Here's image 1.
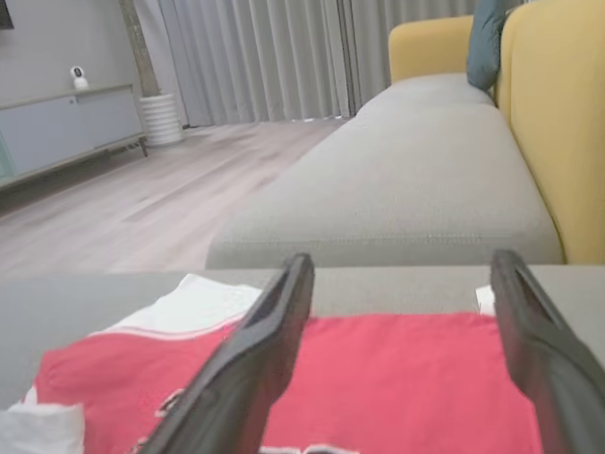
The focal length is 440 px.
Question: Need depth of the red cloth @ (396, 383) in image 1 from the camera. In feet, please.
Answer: around 0.9 feet

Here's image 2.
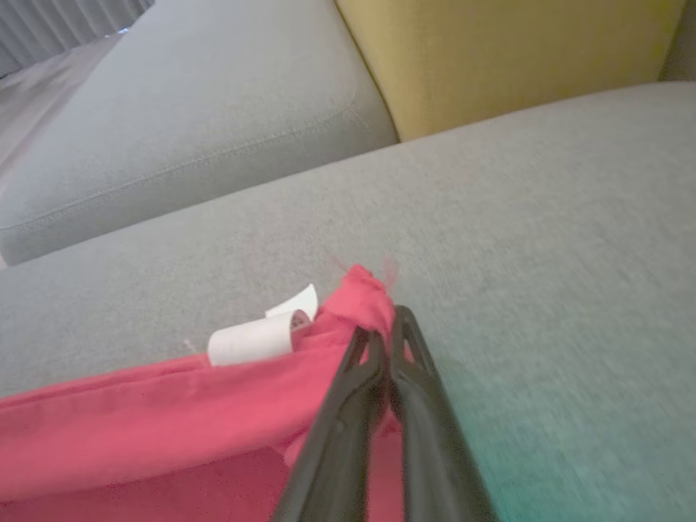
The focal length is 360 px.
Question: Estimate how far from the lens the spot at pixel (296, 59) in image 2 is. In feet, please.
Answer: around 1.8 feet

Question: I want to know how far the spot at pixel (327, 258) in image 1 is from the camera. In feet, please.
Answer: around 2.1 feet

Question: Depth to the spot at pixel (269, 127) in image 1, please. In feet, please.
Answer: around 12.6 feet

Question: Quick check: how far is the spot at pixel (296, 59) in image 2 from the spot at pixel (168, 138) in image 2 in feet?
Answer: around 0.7 feet

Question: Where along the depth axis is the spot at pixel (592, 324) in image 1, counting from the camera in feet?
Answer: around 1.0 feet

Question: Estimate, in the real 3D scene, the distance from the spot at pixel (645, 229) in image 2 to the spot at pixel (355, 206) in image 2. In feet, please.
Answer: around 0.6 feet

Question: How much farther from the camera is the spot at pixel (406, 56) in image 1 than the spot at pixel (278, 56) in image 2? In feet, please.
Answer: 7.1 feet

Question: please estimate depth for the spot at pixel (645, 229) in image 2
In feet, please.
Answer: around 0.6 feet

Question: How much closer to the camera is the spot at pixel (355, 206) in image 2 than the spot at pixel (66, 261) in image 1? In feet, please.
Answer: 4.8 feet

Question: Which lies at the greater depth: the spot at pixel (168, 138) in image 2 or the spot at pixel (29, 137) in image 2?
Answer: the spot at pixel (29, 137) in image 2

